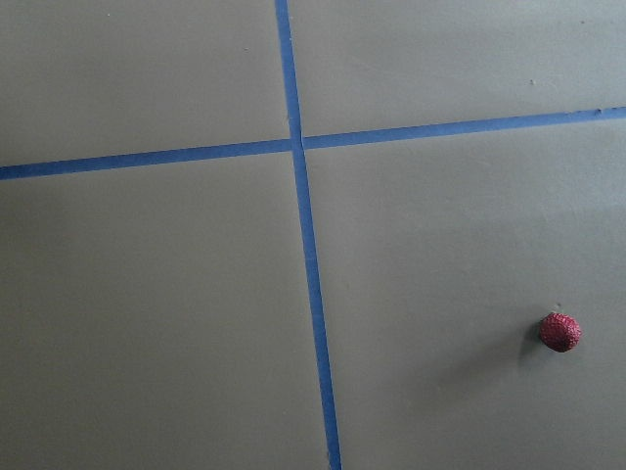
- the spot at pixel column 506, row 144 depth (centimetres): 38.3
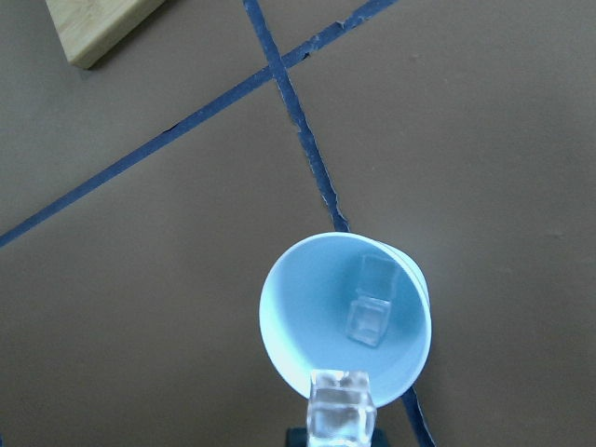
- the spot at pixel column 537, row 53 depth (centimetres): 22.6
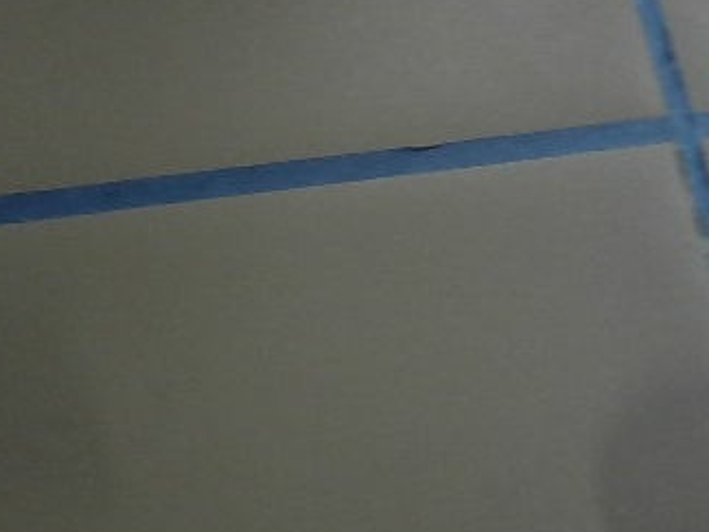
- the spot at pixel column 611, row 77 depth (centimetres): 37.0
